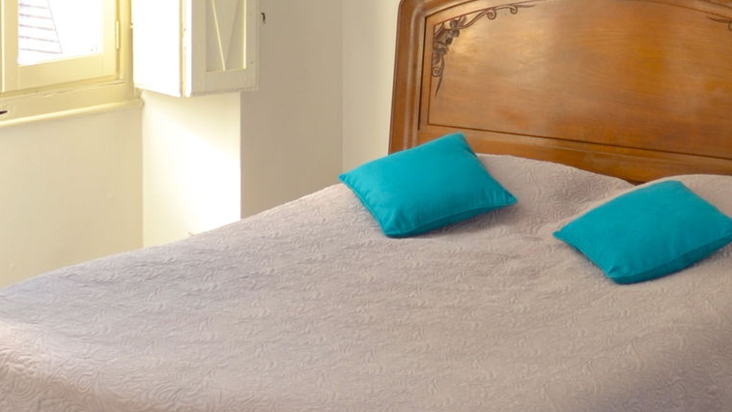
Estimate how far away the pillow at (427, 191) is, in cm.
496.5
